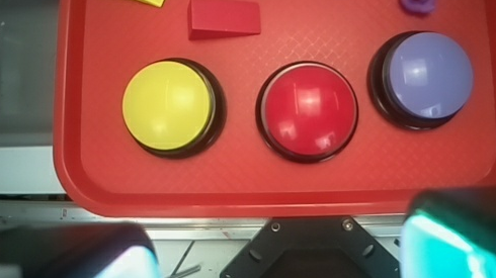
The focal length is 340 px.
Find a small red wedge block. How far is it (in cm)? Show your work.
Pixel: (222, 17)
Edges: (188, 18), (259, 18)
Size in pixels = 259 - 188 = 71 px
Real size ≈ 6.0 cm
Depth = focal length × real size / size in pixels = 340 × 6.0 / 71 = 28.7 cm
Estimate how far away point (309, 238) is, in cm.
27.3
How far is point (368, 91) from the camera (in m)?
0.294
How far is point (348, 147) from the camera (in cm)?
29.0
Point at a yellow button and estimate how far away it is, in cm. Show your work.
Pixel: (169, 106)
Edges: (122, 106), (212, 106)
Size in pixels = 212 - 122 = 90 px
Real size ≈ 6.9 cm
Depth = focal length × real size / size in pixels = 340 × 6.9 / 90 = 26.1 cm
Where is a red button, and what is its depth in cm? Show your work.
Pixel: (307, 110)
Edges: (307, 63), (307, 162)
Size in pixels = 162 - 63 = 99 px
Real size ≈ 8.0 cm
Depth = focal length × real size / size in pixels = 340 × 8.0 / 99 = 27.5 cm
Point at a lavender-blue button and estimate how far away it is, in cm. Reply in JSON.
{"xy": [425, 77], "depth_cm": 26.6}
